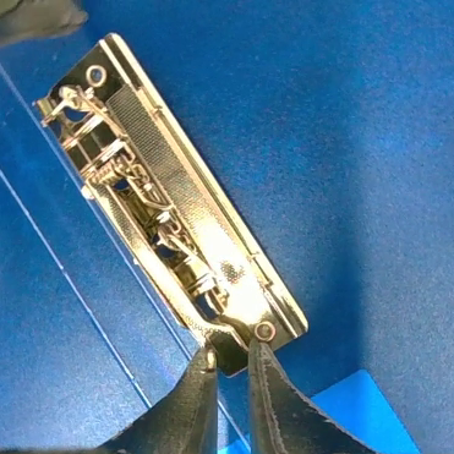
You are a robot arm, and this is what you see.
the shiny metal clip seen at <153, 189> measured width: 30 millimetres
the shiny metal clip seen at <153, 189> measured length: 88 millimetres
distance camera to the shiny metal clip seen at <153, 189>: 144 millimetres
